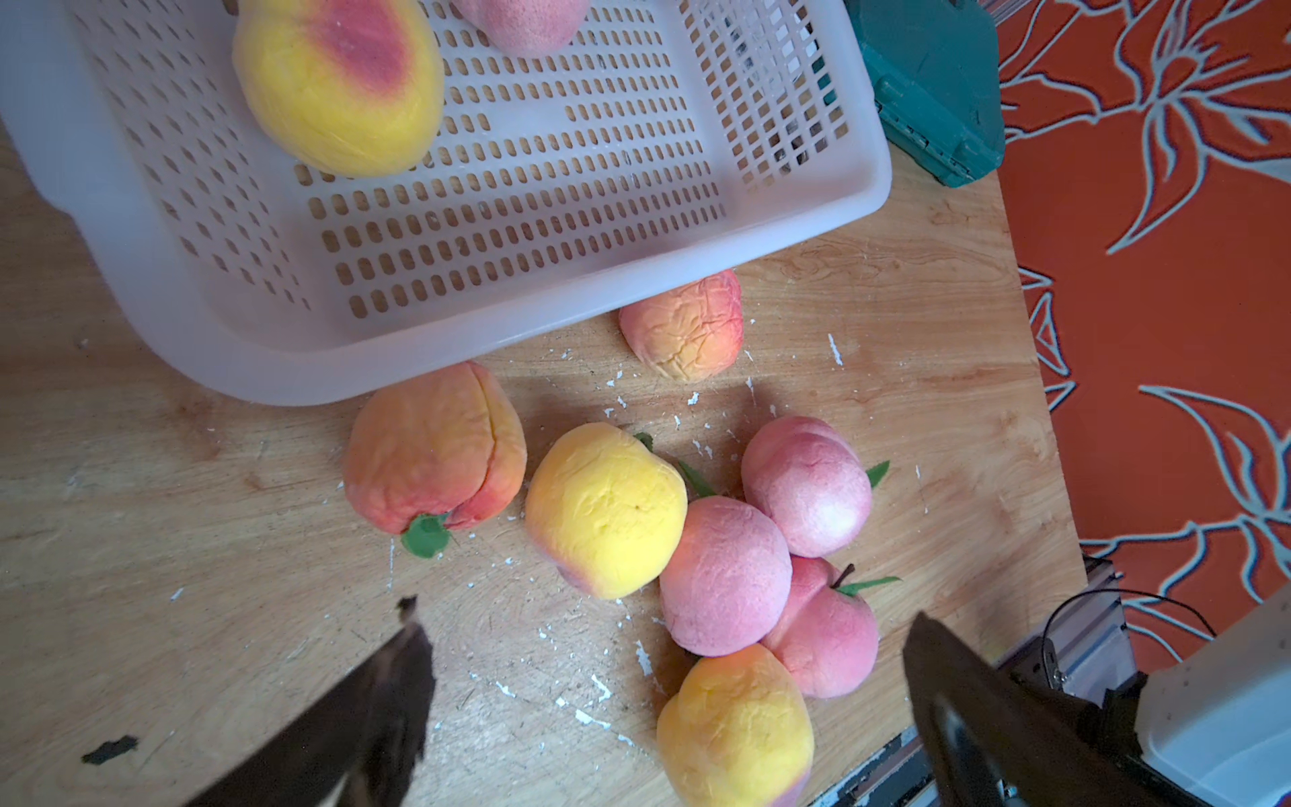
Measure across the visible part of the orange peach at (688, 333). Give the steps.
Actual span ≈ 6.4 cm
Endpoints: (634, 353), (742, 315)
Span in the image = √((742 - 634)² + (353 - 315)²) = 114 px
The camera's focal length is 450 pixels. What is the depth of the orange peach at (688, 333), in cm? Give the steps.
Distance = focal length · actual span / span in the image = 450 · 6.4 / 114 = 25.3 cm
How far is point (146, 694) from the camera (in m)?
0.172
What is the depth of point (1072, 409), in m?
0.615
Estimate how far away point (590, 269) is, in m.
0.283
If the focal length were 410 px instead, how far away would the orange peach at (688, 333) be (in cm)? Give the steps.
Distance = focal length · actual span / span in the image = 410 · 6.4 / 114 = 23.0 cm
